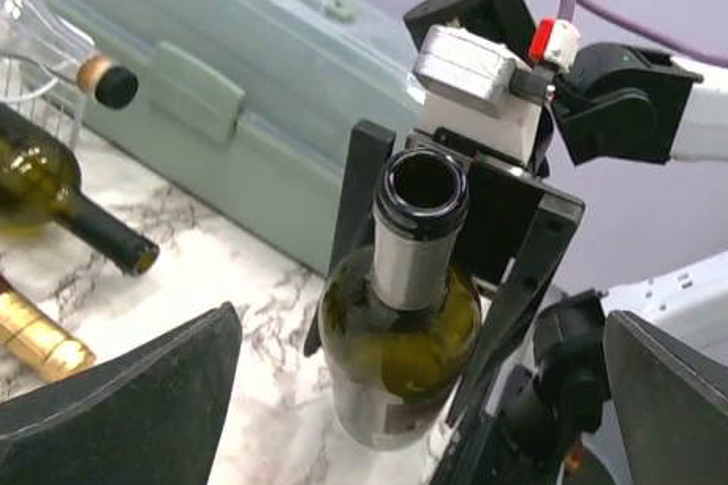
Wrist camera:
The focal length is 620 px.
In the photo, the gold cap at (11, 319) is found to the left of the gripper.
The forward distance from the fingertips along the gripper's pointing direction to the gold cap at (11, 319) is 12.3 cm.
